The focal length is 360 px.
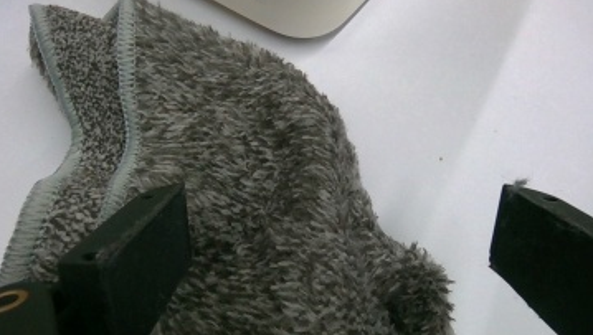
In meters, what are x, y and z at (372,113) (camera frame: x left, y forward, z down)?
(-0.040, 0.190, -0.029)

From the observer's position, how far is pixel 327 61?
0.206 metres

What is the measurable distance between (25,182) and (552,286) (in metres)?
0.186

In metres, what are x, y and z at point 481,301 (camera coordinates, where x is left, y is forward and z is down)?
(-0.077, 0.144, 0.056)

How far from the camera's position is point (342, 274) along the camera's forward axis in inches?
3.76

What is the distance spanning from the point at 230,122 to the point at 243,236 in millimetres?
39

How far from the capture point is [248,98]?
0.129 meters

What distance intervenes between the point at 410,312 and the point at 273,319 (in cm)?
4.6

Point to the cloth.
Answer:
[265,208]

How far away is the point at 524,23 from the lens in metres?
0.245

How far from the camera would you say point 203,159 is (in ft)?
0.394

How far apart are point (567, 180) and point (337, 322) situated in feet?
0.535

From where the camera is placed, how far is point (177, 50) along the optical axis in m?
0.128

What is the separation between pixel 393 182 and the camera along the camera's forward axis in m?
0.170

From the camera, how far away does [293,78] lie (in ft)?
0.434

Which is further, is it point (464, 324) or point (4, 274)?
point (464, 324)

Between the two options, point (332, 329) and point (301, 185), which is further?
point (301, 185)

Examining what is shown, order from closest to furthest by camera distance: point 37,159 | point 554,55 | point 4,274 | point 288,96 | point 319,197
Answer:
point 4,274
point 319,197
point 288,96
point 37,159
point 554,55
